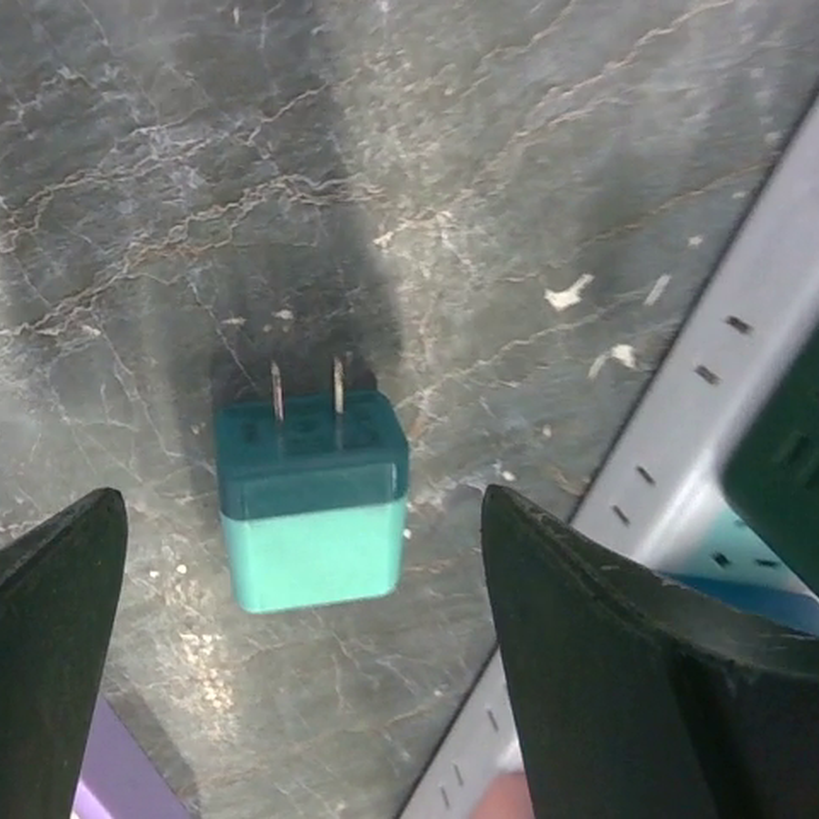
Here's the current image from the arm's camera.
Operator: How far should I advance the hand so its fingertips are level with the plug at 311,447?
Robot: Depth-wise, along the approach, the plug at 311,447 lies in front of the fingers by 0.5 inches.
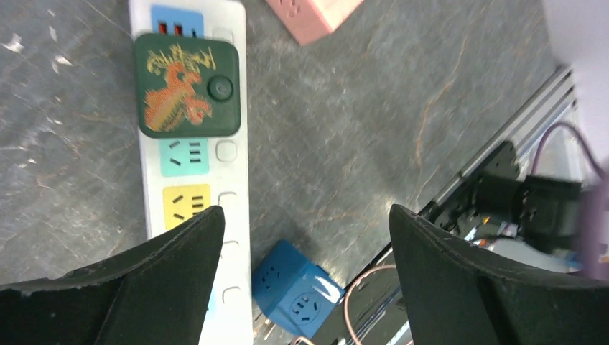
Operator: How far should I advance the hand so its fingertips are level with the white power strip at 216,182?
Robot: Depth-wise, along the approach, the white power strip at 216,182 lies in front of the fingers by 2.8 inches.
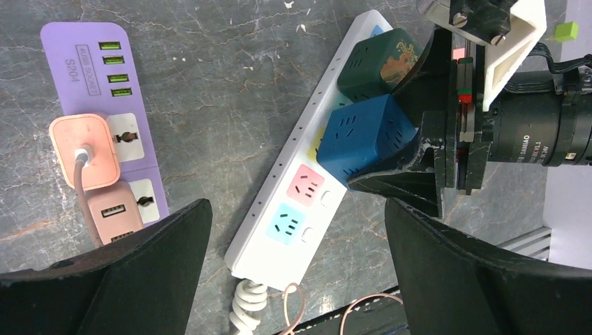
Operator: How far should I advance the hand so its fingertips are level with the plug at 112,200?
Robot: Depth-wise, along the approach, the plug at 112,200 lies in front of the fingers by 0.7 inches.
